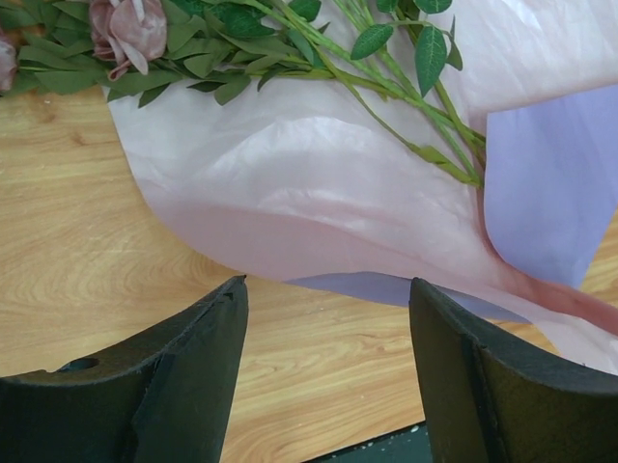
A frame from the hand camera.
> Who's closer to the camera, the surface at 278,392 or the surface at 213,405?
surface at 213,405
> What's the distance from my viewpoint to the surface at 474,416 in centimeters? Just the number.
7.9
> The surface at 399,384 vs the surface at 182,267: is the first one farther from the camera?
Yes
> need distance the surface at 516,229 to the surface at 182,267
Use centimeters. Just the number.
27.5
